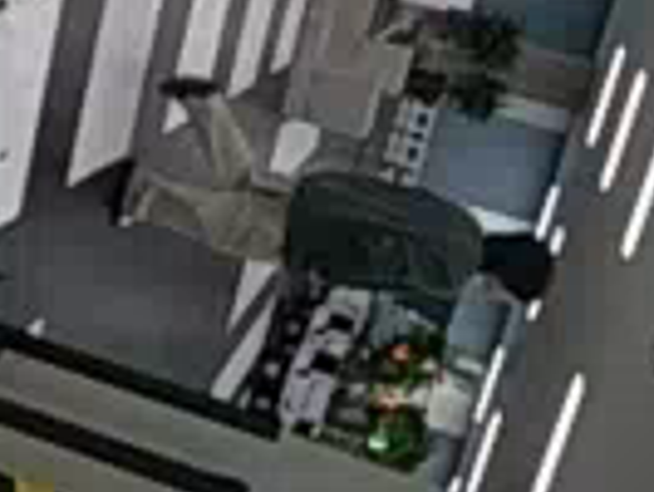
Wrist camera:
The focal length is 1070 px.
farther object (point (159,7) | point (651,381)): point (651,381)
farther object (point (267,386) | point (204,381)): point (267,386)
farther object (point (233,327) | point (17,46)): point (233,327)
